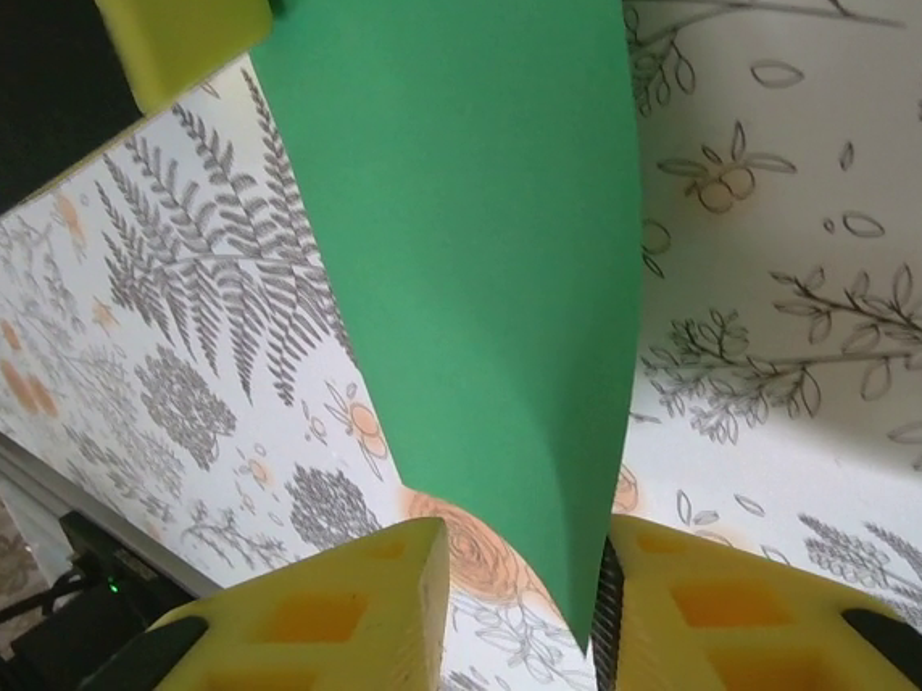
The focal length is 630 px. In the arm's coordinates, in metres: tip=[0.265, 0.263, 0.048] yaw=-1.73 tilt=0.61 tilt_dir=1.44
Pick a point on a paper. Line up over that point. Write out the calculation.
Paper: pixel (461, 192)
Going straight down, the gripper lands at: (631, 416)
Gap right in the image ≈ -0.037 m
Gap up in the image ≈ 0.040 m
Image right, in the arm's axes = (cos(yaw), sin(yaw)) = (cos(-1.73), sin(-1.73)) = (-0.159, -0.987)
Image up, in the arm's axes = (-sin(yaw), cos(yaw)) = (0.987, -0.159)
Move = gap right × image right + gap up × image up = -0.037 × (-0.159, -0.987) + 0.040 × (0.987, -0.159) = (0.045, 0.030) m
Goal = tip + move = (0.265, 0.263) + (0.045, 0.030) = (0.310, 0.293) m
Distance to move = √(0.045² + 0.030²) = 0.054 m
Lined up to begin with (within 0.02 m)? 0.054 ≥ 0.02, so no
